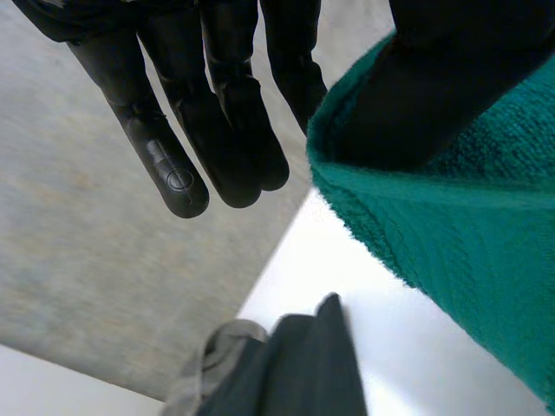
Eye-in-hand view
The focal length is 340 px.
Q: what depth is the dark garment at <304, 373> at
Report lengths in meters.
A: 0.403 meters.
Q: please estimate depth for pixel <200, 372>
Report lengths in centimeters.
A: 61.5 centimeters.
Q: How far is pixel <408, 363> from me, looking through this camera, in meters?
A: 0.336 meters.
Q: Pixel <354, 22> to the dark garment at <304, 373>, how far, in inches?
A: 29.5 inches.
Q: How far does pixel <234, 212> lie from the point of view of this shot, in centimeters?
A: 72.4 centimeters.
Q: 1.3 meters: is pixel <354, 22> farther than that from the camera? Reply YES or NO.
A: NO.
